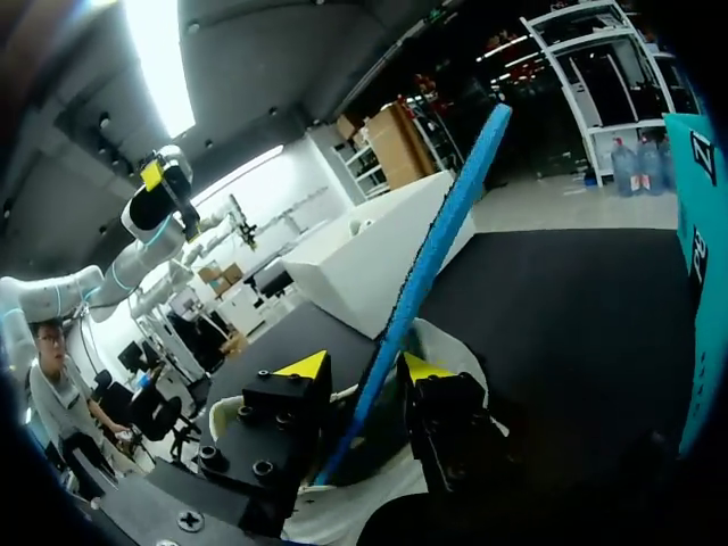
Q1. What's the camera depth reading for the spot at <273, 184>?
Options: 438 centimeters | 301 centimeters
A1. 438 centimeters

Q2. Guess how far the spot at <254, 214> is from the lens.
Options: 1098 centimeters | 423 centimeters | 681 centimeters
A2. 423 centimeters

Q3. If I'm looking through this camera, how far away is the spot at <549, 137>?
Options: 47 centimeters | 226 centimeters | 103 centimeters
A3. 226 centimeters

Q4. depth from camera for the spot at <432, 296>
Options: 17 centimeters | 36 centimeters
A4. 36 centimeters

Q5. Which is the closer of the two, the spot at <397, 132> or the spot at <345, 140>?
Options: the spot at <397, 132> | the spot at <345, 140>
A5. the spot at <397, 132>

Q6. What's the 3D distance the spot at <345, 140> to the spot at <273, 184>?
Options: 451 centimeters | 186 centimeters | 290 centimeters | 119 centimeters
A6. 186 centimeters

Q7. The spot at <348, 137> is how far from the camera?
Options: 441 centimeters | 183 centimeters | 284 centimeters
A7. 441 centimeters

